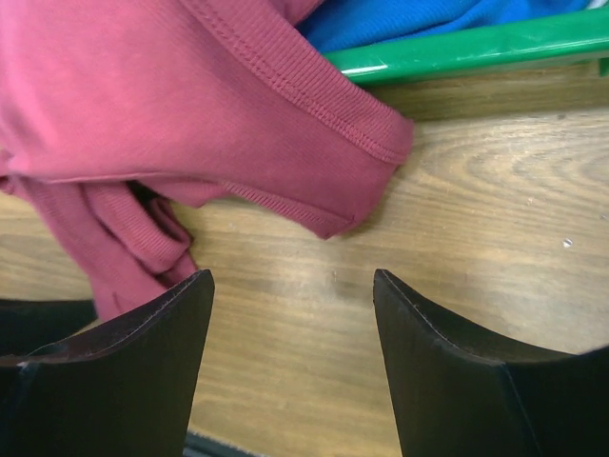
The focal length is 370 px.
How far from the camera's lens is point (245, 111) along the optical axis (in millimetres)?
129

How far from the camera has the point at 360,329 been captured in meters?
0.20

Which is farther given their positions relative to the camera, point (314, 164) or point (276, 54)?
point (314, 164)

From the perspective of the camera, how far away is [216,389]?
0.24m

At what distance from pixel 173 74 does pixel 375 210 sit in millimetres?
115

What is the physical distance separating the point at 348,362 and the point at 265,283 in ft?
0.21

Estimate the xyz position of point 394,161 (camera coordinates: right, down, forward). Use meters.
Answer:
(0.036, -0.028, 0.153)

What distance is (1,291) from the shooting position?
316 mm

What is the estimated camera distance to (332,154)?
145mm

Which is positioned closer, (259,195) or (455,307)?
(259,195)

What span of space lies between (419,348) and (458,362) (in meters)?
0.02

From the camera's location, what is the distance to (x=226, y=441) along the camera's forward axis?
0.24 metres

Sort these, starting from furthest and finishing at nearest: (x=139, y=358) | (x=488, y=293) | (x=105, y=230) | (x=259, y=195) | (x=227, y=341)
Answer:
(x=227, y=341)
(x=105, y=230)
(x=488, y=293)
(x=259, y=195)
(x=139, y=358)

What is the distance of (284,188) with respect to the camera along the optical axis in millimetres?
149

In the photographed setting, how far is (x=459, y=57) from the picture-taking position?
118 millimetres

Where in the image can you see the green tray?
(457, 49)

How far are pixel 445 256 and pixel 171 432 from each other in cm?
14.1

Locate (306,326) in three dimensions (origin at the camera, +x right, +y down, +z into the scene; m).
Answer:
(0.000, 0.055, 0.216)
